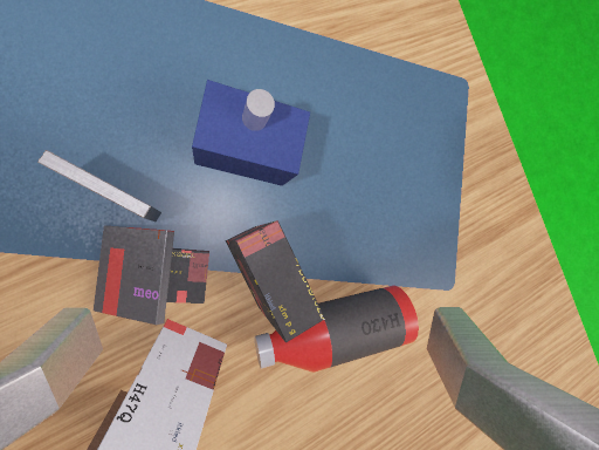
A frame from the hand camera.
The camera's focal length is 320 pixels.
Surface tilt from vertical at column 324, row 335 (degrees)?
73 deg.
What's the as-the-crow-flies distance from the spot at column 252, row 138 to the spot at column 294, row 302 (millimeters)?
145 millimeters.
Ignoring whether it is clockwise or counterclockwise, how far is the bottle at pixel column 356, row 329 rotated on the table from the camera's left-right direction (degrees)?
10 deg.
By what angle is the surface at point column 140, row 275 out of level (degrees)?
38 deg.
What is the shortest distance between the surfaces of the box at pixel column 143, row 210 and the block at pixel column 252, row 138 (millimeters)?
58 millimeters.
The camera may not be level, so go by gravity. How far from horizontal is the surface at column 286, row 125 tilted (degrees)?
0 deg.
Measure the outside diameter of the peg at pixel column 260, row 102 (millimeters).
22 millimeters.
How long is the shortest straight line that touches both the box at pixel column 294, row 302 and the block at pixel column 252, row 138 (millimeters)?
50 millimeters.
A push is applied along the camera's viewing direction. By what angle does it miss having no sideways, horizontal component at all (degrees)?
16 deg.
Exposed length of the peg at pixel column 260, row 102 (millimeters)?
34 millimeters.
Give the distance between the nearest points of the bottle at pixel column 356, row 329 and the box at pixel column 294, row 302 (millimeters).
14 millimeters.
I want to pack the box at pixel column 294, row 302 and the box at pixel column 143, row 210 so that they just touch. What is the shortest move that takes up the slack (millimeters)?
67 millimeters.
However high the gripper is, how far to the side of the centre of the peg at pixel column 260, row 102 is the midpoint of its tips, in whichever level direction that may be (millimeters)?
132 millimeters.
